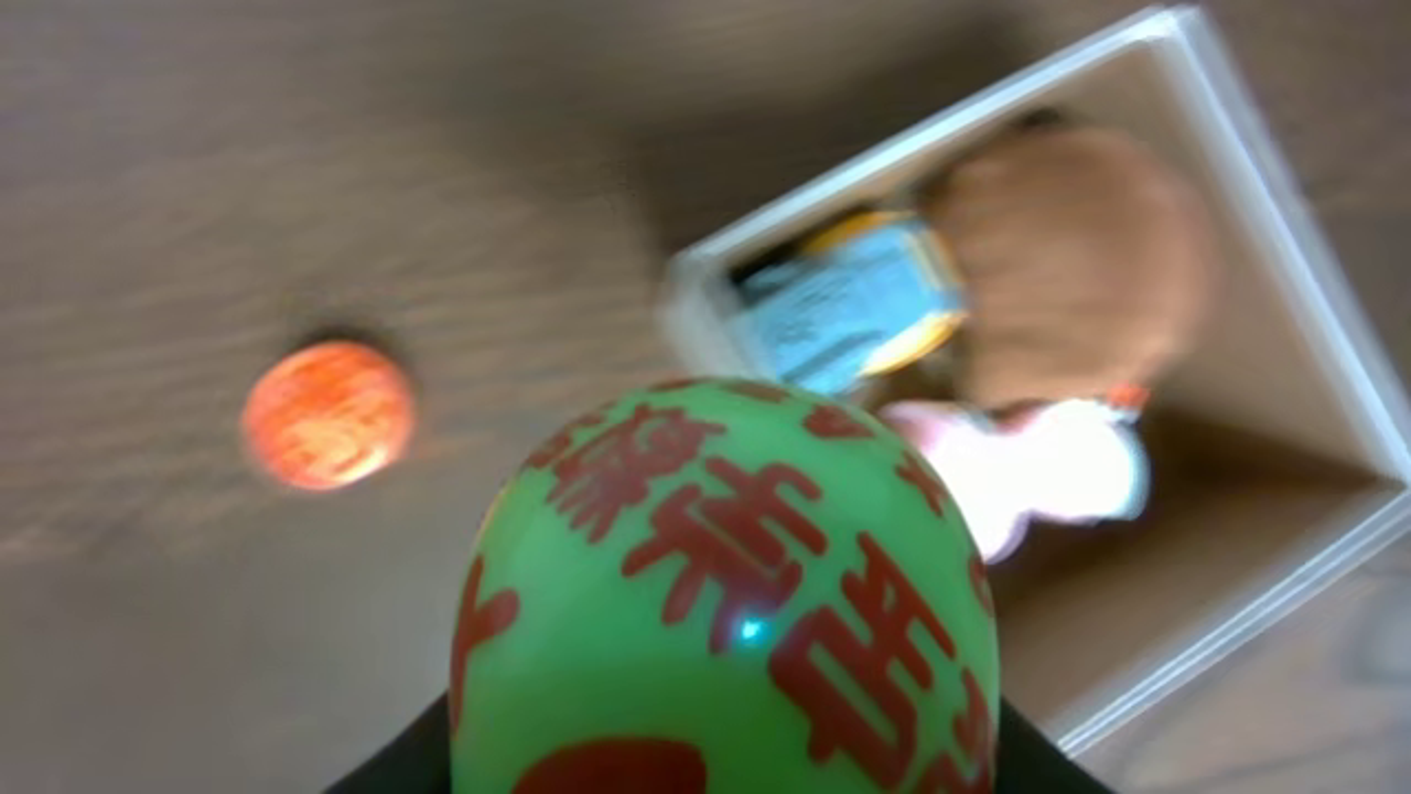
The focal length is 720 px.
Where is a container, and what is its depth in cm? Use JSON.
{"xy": [1134, 598], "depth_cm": 25.3}
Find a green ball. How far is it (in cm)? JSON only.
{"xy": [728, 625], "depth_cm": 5.1}
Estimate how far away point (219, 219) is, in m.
0.286
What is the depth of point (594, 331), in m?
0.305
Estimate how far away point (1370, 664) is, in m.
0.350
